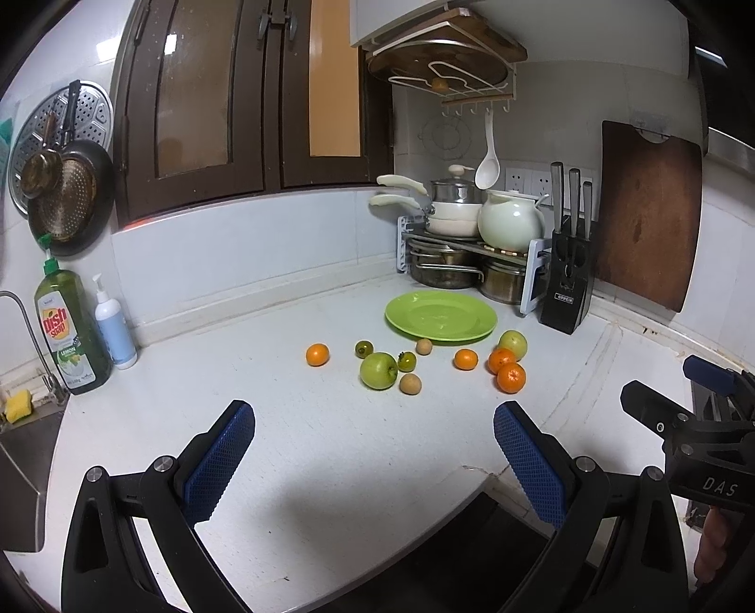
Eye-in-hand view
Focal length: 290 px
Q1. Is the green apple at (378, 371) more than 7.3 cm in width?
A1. No

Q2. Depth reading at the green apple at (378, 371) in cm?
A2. 36.6 cm

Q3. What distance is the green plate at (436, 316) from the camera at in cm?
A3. 58.1 cm

